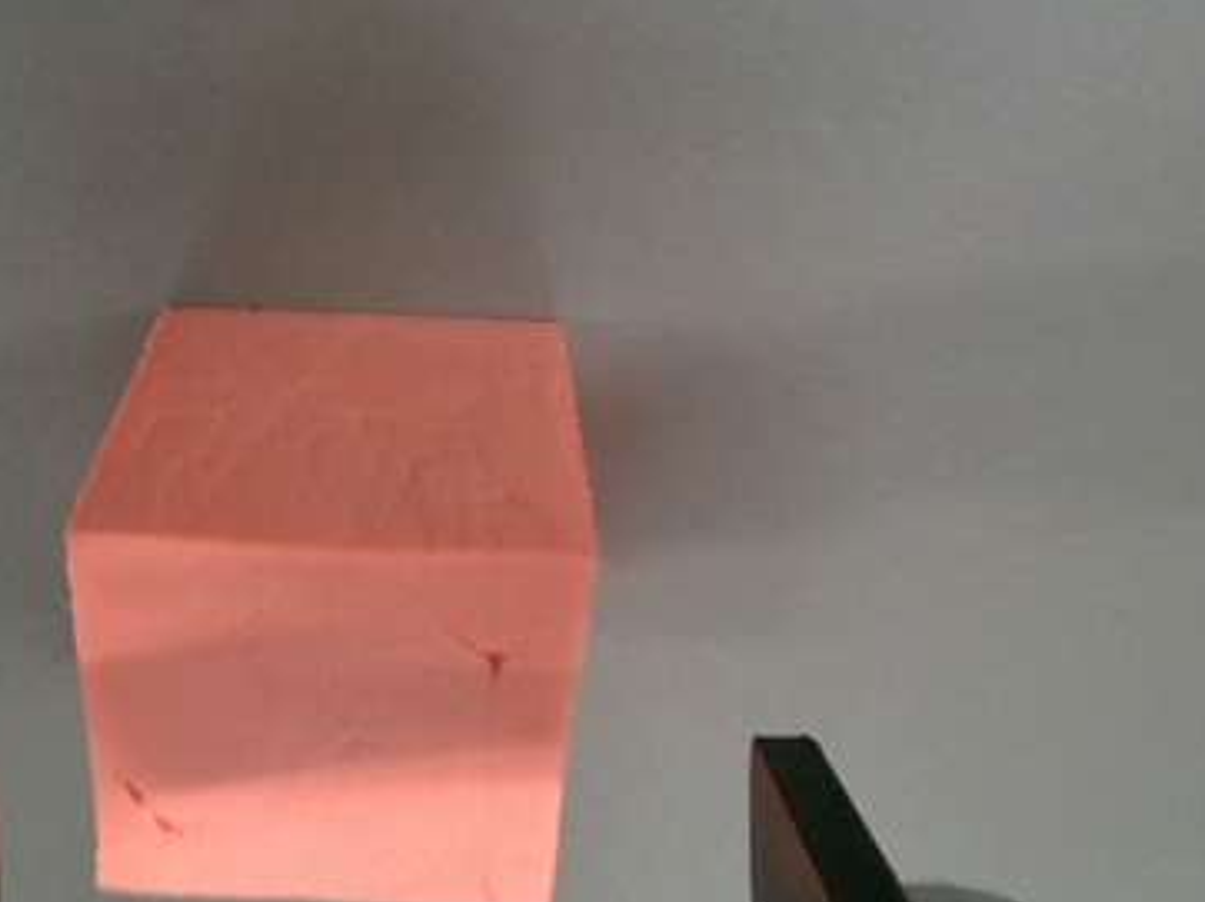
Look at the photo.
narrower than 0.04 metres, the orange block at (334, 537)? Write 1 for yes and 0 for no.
0
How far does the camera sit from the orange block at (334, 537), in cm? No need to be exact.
approximately 15 centimetres
